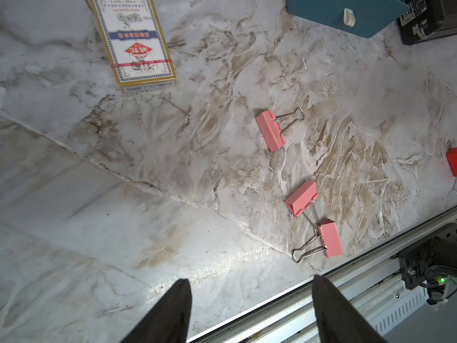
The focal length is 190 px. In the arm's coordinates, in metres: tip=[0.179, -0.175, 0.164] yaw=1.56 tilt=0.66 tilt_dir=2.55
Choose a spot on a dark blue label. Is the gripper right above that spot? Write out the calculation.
Dark blue label: at (119, 35)
Where the gripper would land: (202, 231)
Offset right in the image ≈ -0.089 m
Offset up in the image ≈ 0.194 m
Image right, in the arm's axes = (cos(yaw), sin(yaw)) = (cos(1.56), sin(1.56)) = (0.011, 1.000)
Image up, in the arm's axes = (-sin(yaw), cos(yaw)) = (-1.000, 0.011)
Move = offset right × image right + offset up × image up = -0.089 × (0.011, 1.000) + 0.194 × (-1.000, 0.011) = (-0.195, -0.087) m
Target = tip + move = (0.179, -0.175) + (-0.195, -0.087) = (-0.016, -0.262) m
Length of the move = √((-0.195)² + (-0.087)²) = 0.214 m
Lined up (within 0.02 m)? 0.214 ≥ 0.02, so no
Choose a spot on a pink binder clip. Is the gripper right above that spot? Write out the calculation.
Pink binder clip: at (269, 127)
Where the gripper would land: (202, 231)
Offset right in the image ≈ 0.082 m
Offset up in the image ≈ 0.125 m
Image right, in the arm's axes = (cos(yaw), sin(yaw)) = (cos(1.56), sin(1.56)) = (0.011, 1.000)
Image up, in the arm's axes = (-sin(yaw), cos(yaw)) = (-1.000, 0.011)
Move = offset right × image right + offset up × image up = 0.082 × (0.011, 1.000) + 0.125 × (-1.000, 0.011) = (-0.124, 0.083) m
Target = tip + move = (0.179, -0.175) + (-0.124, 0.083) = (0.055, -0.092) m
Length of the move = √((-0.124)² + 0.083²) = 0.149 m
Lined up (within 0.02 m)? 0.149 ≥ 0.02, so no
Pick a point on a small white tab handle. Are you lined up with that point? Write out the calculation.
Small white tab handle: at (348, 13)
Where the gripper would land: (202, 231)
Offset right in the image ≈ 0.205 m
Offset up in the image ≈ 0.300 m
Image right, in the arm's axes = (cos(yaw), sin(yaw)) = (cos(1.56), sin(1.56)) = (0.011, 1.000)
Image up, in the arm's axes = (-sin(yaw), cos(yaw)) = (-1.000, 0.011)
Move = offset right × image right + offset up × image up = 0.205 × (0.011, 1.000) + 0.300 × (-1.000, 0.011) = (-0.298, 0.208) m
Target = tip + move = (0.179, -0.175) + (-0.298, 0.208) = (-0.119, 0.033) m
Length of the move = √((-0.298)² + 0.208²) = 0.363 m
Lined up (within 0.02 m)? 0.363 ≥ 0.02, so no
